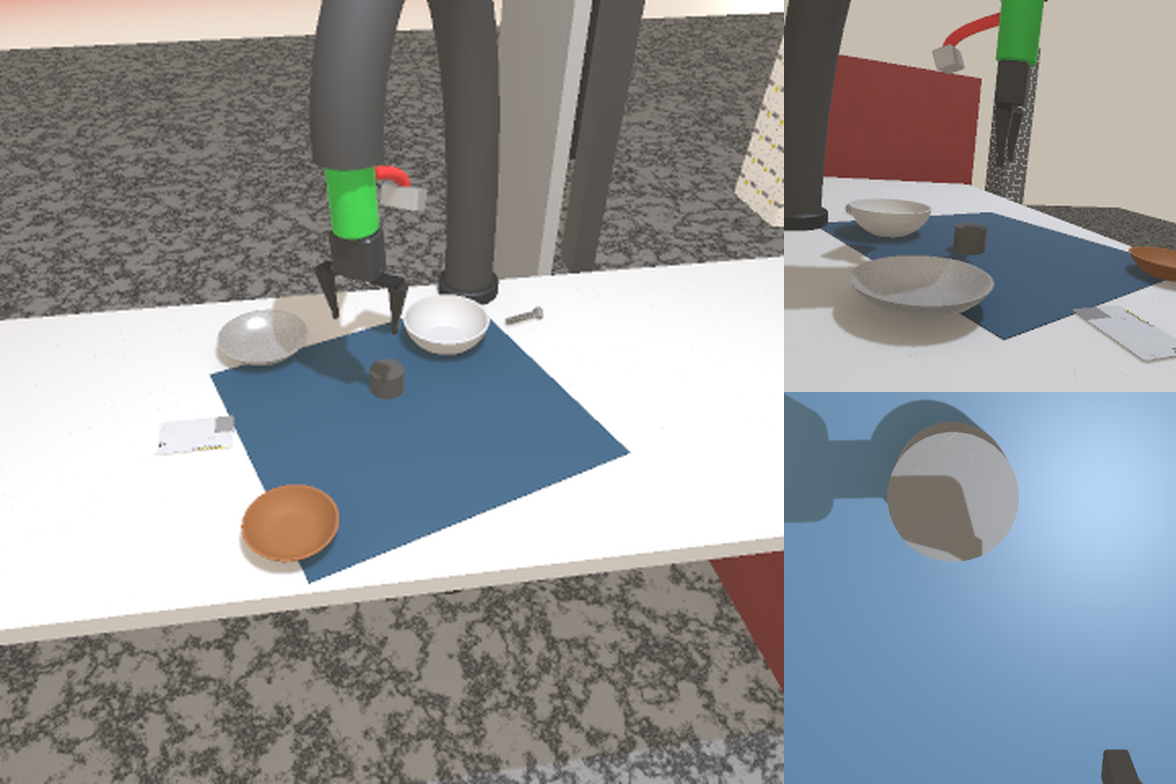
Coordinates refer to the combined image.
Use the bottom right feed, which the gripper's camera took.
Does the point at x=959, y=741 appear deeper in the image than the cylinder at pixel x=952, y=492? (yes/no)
Yes
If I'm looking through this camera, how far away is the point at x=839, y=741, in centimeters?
Estimated at 26.1 cm.
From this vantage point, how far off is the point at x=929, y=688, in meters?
Approximately 0.254 m.
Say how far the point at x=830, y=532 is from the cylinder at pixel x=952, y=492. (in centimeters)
My estimate is 5.9 cm.
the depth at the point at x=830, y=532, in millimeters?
About 228 mm.
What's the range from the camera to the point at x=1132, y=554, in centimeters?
Somewhere near 23.7 cm.
